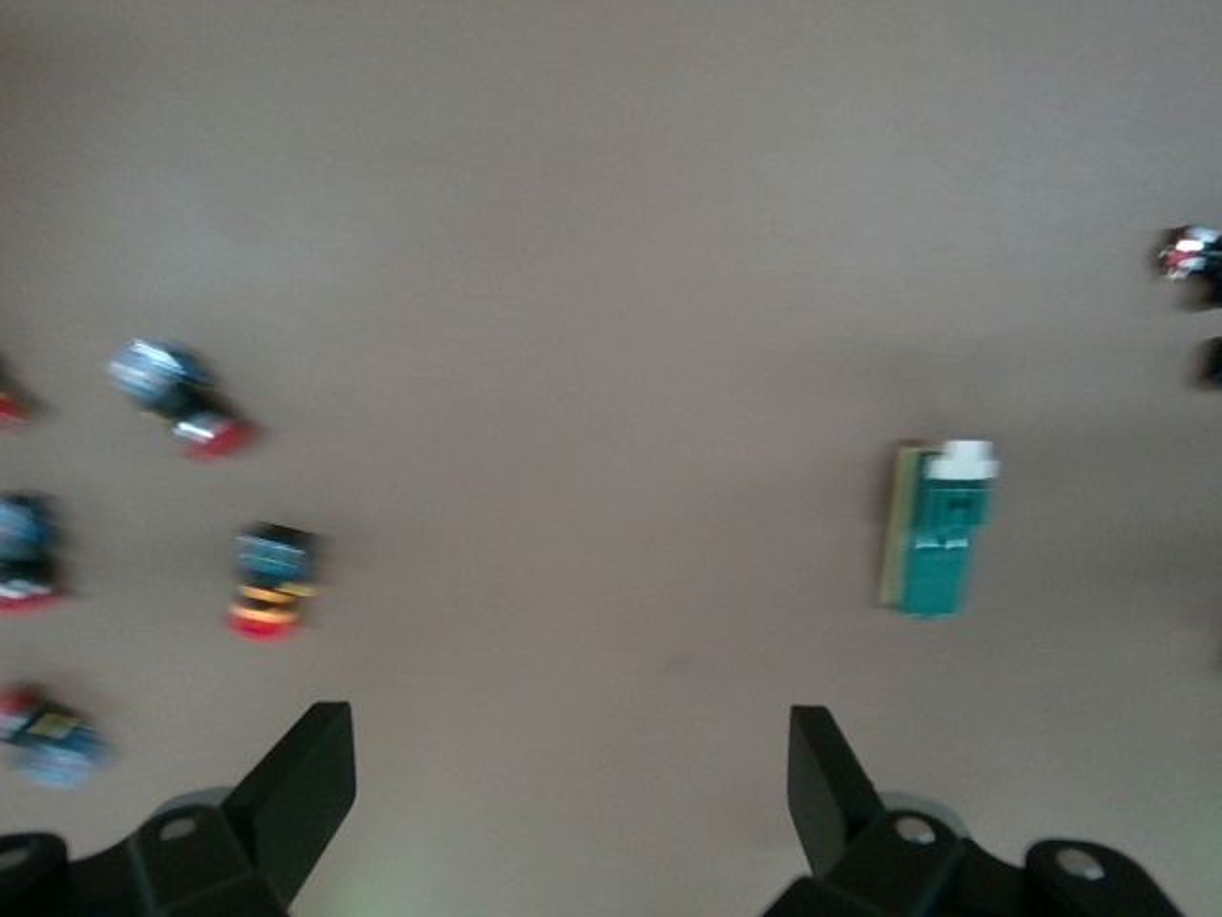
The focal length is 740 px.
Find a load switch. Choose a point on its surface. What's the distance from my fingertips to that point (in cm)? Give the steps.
Where the fingertips would meet: at (570, 746), depth ≈ 16.4 cm
Load switch: at (938, 528), depth ≈ 51.1 cm
Forward = object depth − fingertip depth = 51.1 − 16.4 = 34.7 cm
Right of the fingertips ≈ 23.3 cm
Down from the fingertips ≈ -2.0 cm
Distance = √(forward² + right² + down²) = √(34.7² + 23.3² + (-2.0)²) = 41.8 cm
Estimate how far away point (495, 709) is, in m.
0.576
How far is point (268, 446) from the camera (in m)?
0.519
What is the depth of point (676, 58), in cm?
47.2
